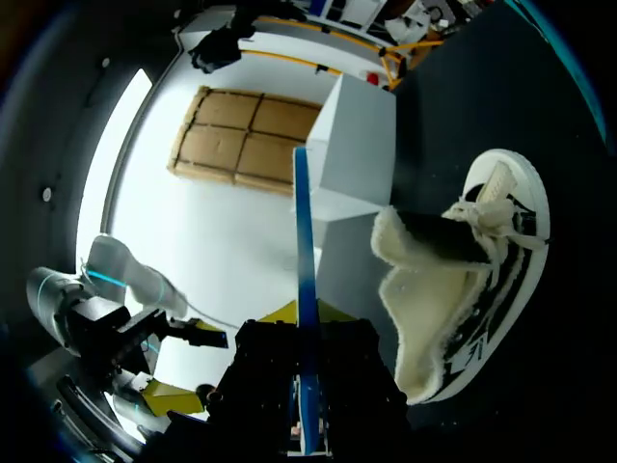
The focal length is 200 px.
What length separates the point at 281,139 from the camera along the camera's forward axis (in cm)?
140.7

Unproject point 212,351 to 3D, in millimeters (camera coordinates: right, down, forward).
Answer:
(-799, 1020, 1346)

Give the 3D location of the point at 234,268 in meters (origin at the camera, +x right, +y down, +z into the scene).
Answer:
(-0.554, 0.295, 1.449)

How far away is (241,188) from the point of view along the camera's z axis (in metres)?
1.47

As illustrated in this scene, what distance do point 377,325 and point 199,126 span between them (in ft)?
5.56

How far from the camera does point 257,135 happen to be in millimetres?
1378

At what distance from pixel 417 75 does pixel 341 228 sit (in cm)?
45.7

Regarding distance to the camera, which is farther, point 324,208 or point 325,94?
point 325,94

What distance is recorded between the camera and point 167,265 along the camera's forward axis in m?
1.34

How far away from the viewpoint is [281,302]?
1518 mm

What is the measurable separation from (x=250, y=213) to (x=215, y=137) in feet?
2.15

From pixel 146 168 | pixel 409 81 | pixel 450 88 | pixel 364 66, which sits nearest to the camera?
pixel 450 88

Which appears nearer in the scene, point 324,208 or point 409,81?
point 409,81

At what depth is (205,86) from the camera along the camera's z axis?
51.17 inches

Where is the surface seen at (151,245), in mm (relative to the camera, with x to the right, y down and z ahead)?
(-1283, 133, 1314)

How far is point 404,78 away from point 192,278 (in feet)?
5.58

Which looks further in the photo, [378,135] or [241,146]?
[241,146]

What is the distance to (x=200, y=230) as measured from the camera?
4.612ft

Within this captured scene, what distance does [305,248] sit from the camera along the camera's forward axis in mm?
101

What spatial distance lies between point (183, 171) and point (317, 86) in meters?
1.39

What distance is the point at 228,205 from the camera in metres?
1.45

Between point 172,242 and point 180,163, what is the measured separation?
0.62 metres

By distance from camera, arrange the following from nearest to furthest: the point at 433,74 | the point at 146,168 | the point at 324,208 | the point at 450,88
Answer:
the point at 450,88, the point at 433,74, the point at 324,208, the point at 146,168
